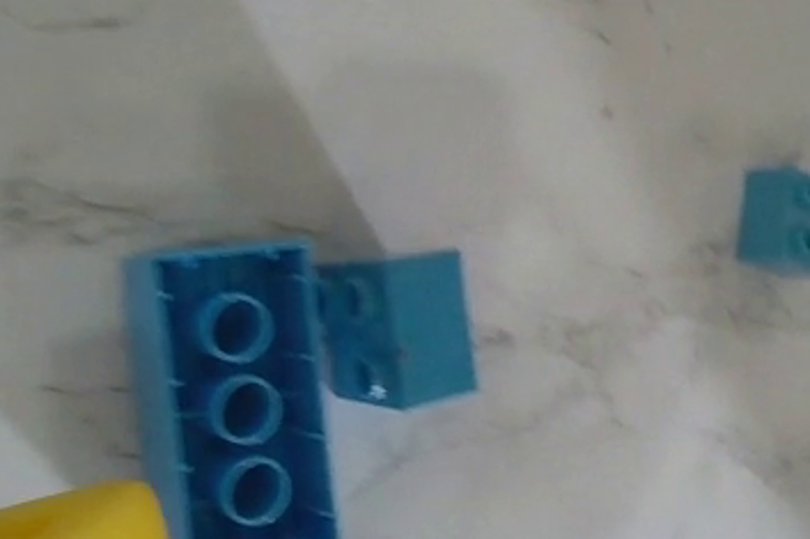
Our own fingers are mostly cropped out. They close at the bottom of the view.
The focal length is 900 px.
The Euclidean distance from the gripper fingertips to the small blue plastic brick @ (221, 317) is 99 mm.
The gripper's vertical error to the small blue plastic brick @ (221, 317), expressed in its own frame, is 23 mm down.
